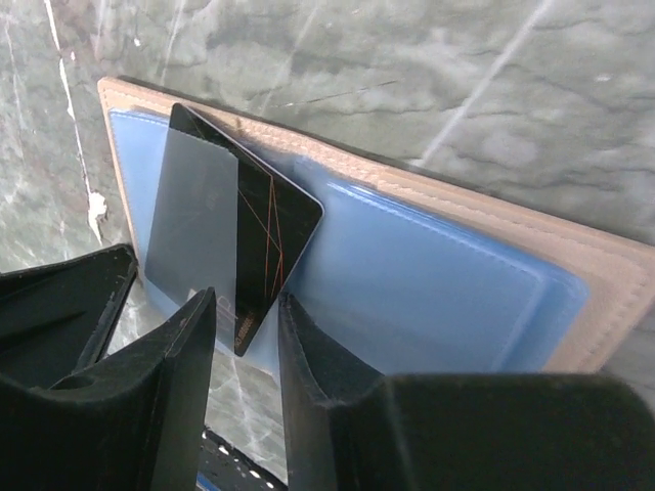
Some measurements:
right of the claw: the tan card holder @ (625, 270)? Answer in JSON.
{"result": true}
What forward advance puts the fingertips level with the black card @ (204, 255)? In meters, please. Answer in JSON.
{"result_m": 0.017}
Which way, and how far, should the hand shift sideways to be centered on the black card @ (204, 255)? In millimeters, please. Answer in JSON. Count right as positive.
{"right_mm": -15}
